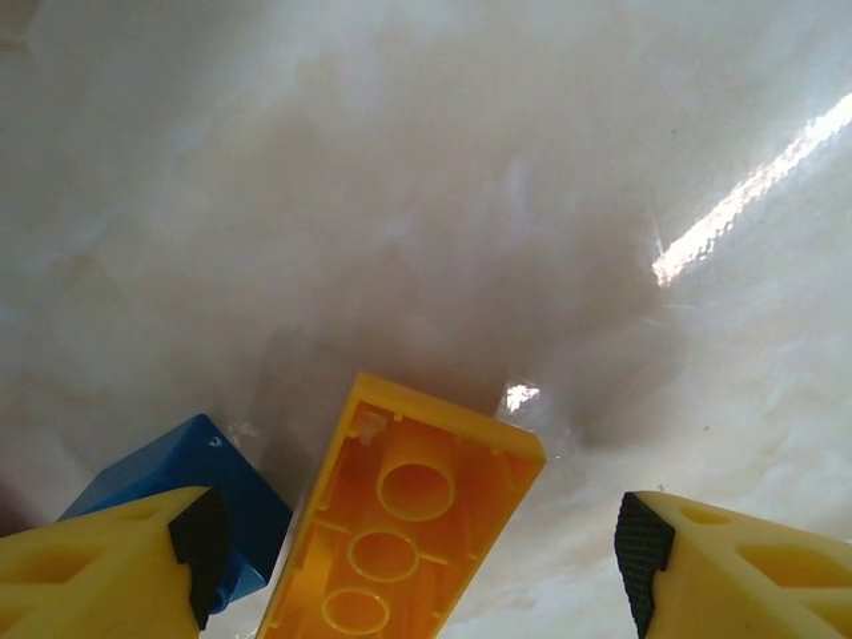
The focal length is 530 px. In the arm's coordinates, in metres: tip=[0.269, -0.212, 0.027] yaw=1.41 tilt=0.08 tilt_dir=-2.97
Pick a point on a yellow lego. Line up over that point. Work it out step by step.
Yellow lego: at (424, 478)
Going straight down, the gripper lands at: (421, 515)
Offset right in the picture ≈ 0.001 m
Offset up in the picture ≈ 0.009 m
Picture right, in the arm's axes = (cos(yaw), sin(yaw)) = (cos(1.41), sin(1.41)) = (0.160, 0.987)
Picture up, in the arm's axes = (-sin(yaw), cos(yaw)) = (-0.987, 0.160)
Move = offset right × picture right + offset up × picture up = 0.001 × (0.160, 0.987) + 0.009 × (-0.987, 0.160) = (-0.009, 0.002) m
Goal = tip + move = (0.269, -0.212) + (-0.009, 0.002) = (0.260, -0.210) m
Distance to move = √((-0.009)² + 0.002²) = 0.009 m
Lined up already (within 0.02 m)? 0.009 < 0.02, so yes
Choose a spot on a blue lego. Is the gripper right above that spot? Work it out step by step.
Blue lego: at (193, 455)
Going straight down, the gripper lands at: (421, 515)
Offset right in the picture ≈ -0.045 m
Offset up in the picture ≈ 0.006 m
Picture right, in the arm's axes = (cos(yaw), sin(yaw)) = (cos(1.41), sin(1.41)) = (0.160, 0.987)
Picture up, in the arm's axes = (-sin(yaw), cos(yaw)) = (-0.987, 0.160)
Move = offset right × picture right + offset up × picture up = -0.045 × (0.160, 0.987) + 0.006 × (-0.987, 0.160) = (-0.013, -0.043) m
Goal = tip + move = (0.269, -0.212) + (-0.013, -0.043) = (0.256, -0.255) m
Distance to move = √((-0.013)² + (-0.043)²) = 0.045 m
Lined up (within 0.02 m)? 0.045 ≥ 0.02, so no
